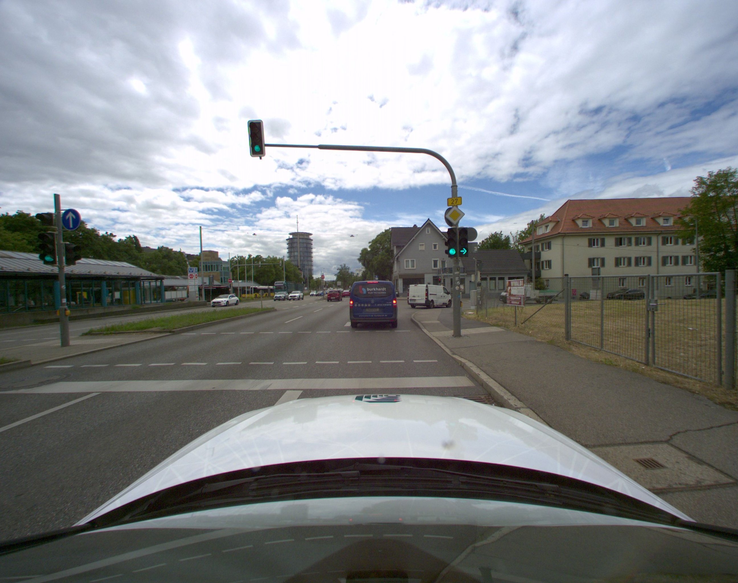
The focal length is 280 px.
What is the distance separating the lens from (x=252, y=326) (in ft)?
39.2

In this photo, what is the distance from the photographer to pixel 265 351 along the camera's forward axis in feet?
22.7

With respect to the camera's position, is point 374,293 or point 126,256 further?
point 126,256

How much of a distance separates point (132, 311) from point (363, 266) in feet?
143

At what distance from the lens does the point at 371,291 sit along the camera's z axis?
1029 cm

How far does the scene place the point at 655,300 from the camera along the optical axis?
14.7 ft

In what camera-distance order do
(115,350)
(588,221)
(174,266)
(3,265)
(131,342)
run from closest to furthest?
(115,350)
(131,342)
(3,265)
(588,221)
(174,266)

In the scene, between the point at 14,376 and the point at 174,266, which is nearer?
the point at 14,376

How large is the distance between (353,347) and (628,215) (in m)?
52.5

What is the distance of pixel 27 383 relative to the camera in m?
4.69

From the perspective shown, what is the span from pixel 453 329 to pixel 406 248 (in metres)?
36.2

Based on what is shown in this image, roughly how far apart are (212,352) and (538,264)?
164ft

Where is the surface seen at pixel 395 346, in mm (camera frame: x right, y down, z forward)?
(568, 1503, 7396)

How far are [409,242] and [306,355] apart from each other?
3816cm

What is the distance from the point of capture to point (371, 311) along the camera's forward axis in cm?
1013

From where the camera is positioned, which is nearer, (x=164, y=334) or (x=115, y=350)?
(x=115, y=350)

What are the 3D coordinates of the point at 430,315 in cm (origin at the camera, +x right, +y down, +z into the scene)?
(296, 132, 1460)

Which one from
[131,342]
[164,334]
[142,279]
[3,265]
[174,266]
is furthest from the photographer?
[174,266]

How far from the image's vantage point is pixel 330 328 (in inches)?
432

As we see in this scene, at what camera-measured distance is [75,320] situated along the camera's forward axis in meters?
18.8

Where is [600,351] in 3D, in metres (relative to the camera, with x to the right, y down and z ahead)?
(4.69, 1.26, 5.72)

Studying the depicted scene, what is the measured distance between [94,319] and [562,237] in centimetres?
5172

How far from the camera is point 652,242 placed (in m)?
39.5
